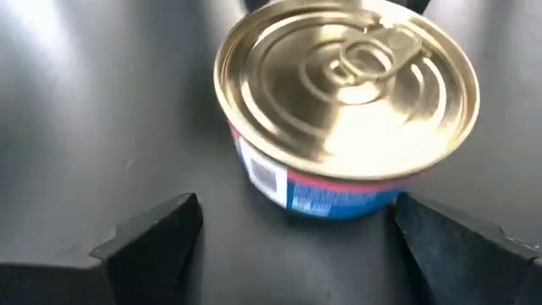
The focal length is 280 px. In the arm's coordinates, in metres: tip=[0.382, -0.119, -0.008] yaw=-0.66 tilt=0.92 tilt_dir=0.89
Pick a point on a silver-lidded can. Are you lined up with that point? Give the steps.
Silver-lidded can: at (347, 83)
Spot straight below the gripper: (298, 202)
Gap right in the image ≈ 0.012 m
Gap up in the image ≈ 0.021 m
Image right, in the arm's axes = (cos(yaw), sin(yaw)) = (cos(-0.66), sin(-0.66)) = (0.790, -0.613)
Image up, in the arm's axes = (-sin(yaw), cos(yaw)) = (0.613, 0.790)
Move = gap right × image right + gap up × image up = 0.012 × (0.790, -0.613) + 0.021 × (0.613, 0.790) = (0.022, 0.009) m
New position = tip + move = (0.382, -0.119) + (0.022, 0.009) = (0.404, -0.110) m
Length of the move = √(0.022² + 0.009²) = 0.024 m
Lined up (within 0.02 m)? 0.024 ≥ 0.02, so no
